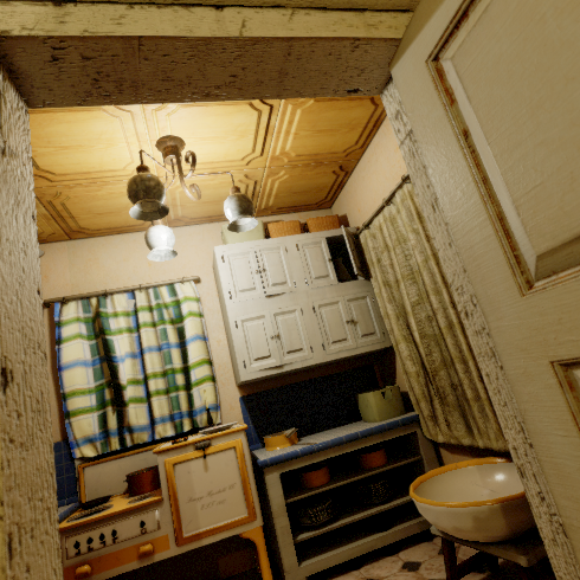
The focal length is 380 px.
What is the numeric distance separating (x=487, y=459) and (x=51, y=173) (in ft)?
10.7

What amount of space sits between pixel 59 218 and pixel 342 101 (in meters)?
2.34

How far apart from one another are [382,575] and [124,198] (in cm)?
317

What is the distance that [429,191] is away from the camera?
1176 millimetres

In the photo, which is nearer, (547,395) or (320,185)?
(547,395)

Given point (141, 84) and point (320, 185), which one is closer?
point (141, 84)

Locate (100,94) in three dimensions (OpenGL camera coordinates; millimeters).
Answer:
(-535, 553, -1066)

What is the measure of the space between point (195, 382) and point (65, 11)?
8.68 feet

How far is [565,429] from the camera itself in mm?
831

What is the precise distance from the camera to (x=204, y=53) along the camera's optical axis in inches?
40.2

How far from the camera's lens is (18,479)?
2.19ft

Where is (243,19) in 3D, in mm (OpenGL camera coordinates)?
(-125, 731, -1016)

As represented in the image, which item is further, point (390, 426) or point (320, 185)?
point (320, 185)

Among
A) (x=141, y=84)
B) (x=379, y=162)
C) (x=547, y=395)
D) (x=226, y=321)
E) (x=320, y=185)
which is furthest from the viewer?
(x=320, y=185)

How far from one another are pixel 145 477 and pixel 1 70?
8.41ft

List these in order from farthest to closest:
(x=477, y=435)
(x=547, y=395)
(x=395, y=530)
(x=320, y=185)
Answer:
(x=320, y=185)
(x=395, y=530)
(x=477, y=435)
(x=547, y=395)

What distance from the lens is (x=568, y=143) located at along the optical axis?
715 millimetres

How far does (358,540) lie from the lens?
2612 mm

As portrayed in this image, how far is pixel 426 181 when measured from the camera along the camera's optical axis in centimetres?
118

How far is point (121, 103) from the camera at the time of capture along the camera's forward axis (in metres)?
1.11

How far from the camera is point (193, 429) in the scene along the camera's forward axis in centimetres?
317

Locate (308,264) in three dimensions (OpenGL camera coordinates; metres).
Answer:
(0.16, 0.22, -3.26)

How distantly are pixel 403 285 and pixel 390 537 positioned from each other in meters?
1.73
